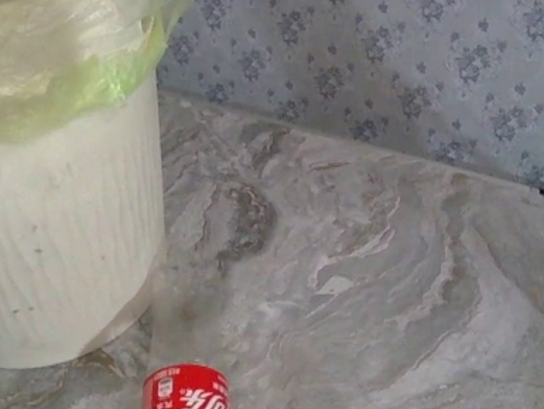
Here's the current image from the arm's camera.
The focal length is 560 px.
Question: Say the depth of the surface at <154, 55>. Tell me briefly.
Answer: The range from the camera to the surface at <154, 55> is 13.7 in.

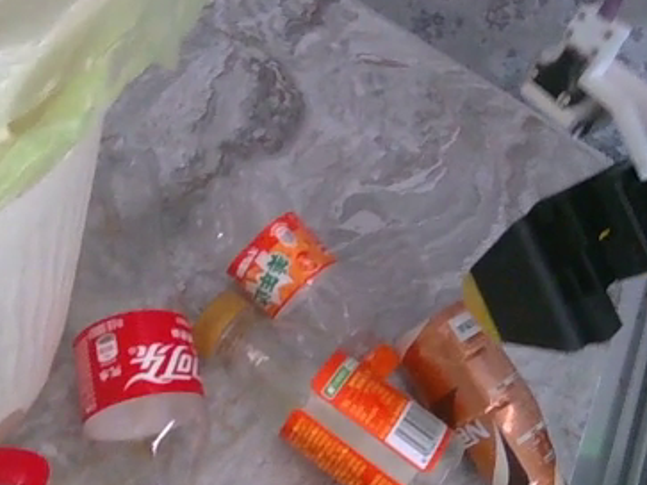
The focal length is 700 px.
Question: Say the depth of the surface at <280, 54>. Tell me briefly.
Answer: The range from the camera to the surface at <280, 54> is 23.2 in.

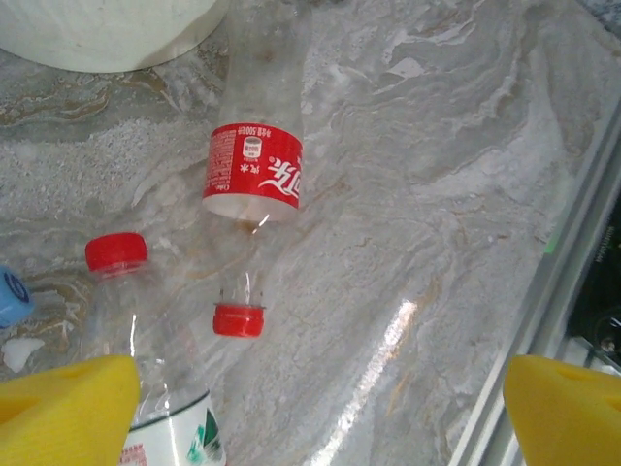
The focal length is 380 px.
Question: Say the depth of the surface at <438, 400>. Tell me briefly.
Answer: The range from the camera to the surface at <438, 400> is 11.5 in.

